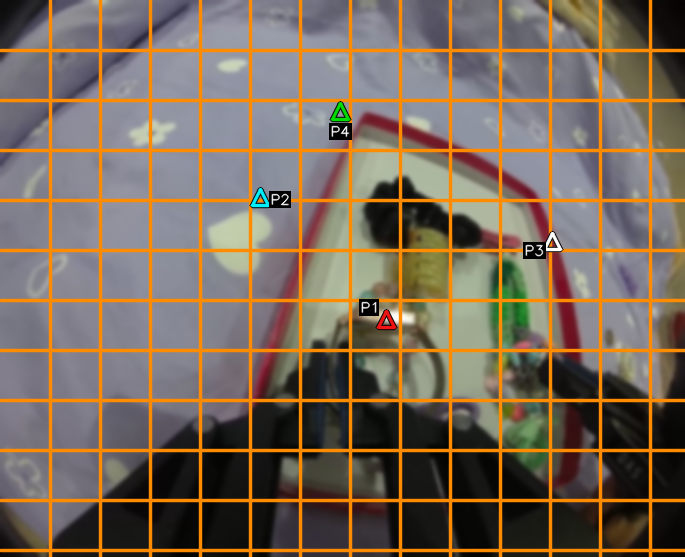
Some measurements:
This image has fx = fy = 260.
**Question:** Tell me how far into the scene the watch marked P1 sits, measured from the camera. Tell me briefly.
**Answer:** It's 0.117 metres away.

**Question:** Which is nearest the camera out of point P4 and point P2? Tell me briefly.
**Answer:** Point P2 is nearer.

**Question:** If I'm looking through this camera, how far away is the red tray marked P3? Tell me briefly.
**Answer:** Roughly 0.184 metres.

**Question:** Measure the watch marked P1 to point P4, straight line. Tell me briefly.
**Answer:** Best guess: 0.218 metres.

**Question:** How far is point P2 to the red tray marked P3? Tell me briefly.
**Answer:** 0.259 metres or so.

